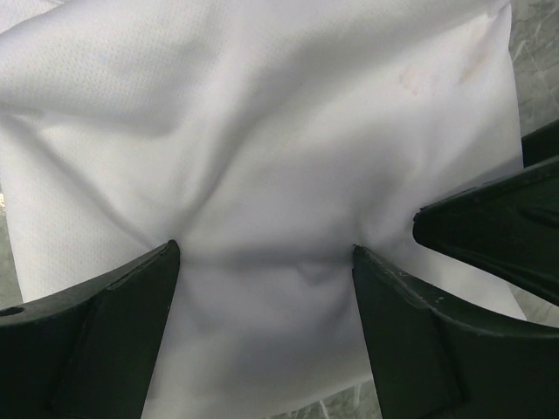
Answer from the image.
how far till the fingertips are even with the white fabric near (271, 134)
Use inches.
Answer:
1.4 inches
